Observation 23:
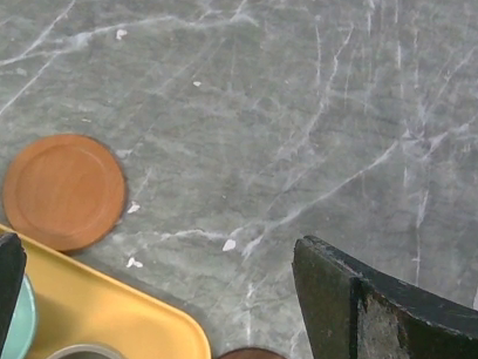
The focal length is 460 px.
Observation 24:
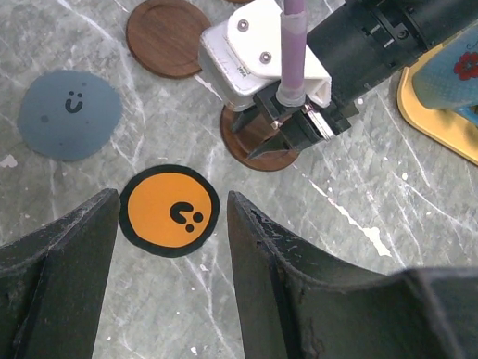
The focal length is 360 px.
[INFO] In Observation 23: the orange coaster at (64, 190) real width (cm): 9.2
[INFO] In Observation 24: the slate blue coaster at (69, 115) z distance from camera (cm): 32.4
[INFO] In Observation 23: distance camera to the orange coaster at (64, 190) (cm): 34.4
